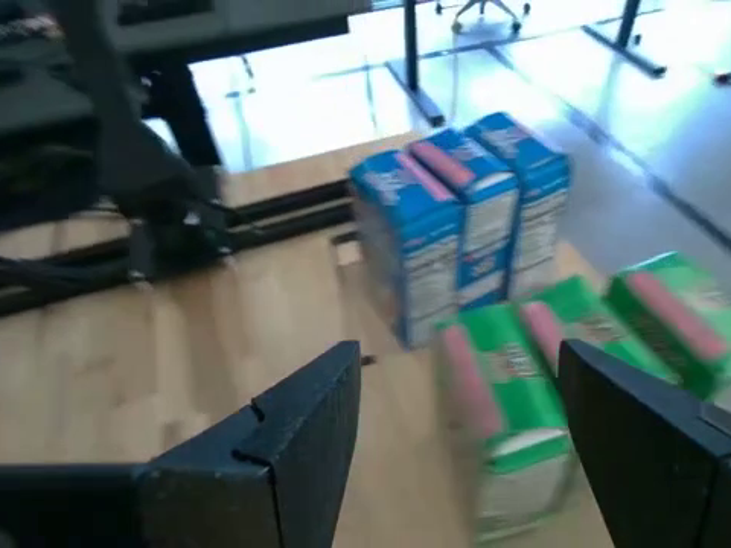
Q1. Would the fingers be to the left of the blue cereal box at (404, 206) in this picture? True or false?
A1. false

Q2. Judging by the photo, is the blue cereal box at (404, 206) more to the left or more to the right than the green cereal box at (564, 312)?
A2. left

Q3. From the blue cereal box at (404, 206), is the green cereal box at (564, 312) down or up in the frame?
A3. down

